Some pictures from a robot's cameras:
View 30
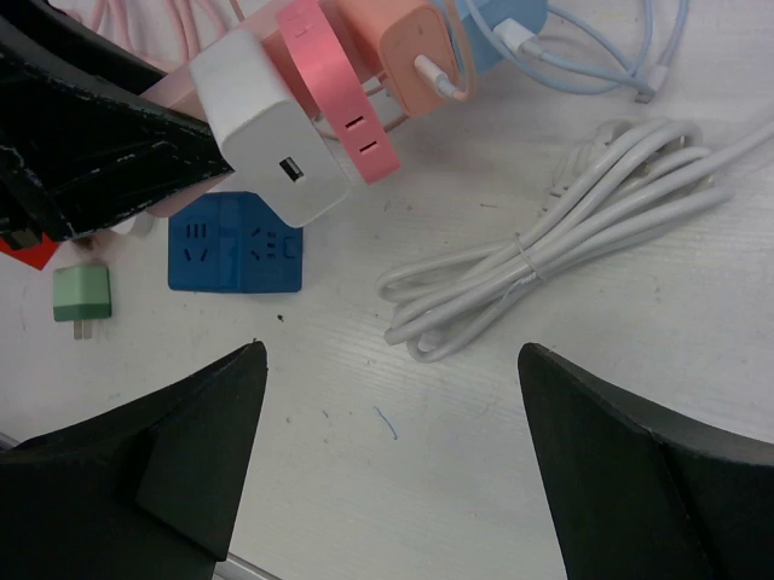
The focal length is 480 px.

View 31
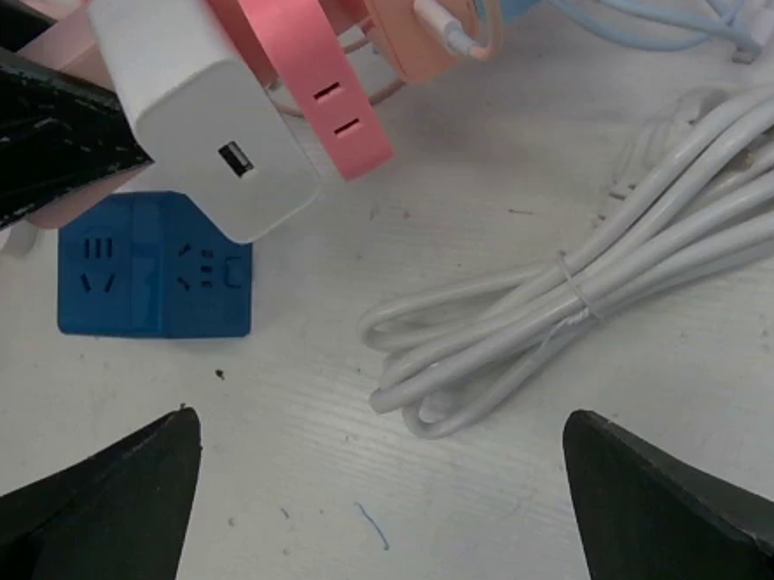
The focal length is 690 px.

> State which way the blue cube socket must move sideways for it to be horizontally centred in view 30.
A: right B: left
A
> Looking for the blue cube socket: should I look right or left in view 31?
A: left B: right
A
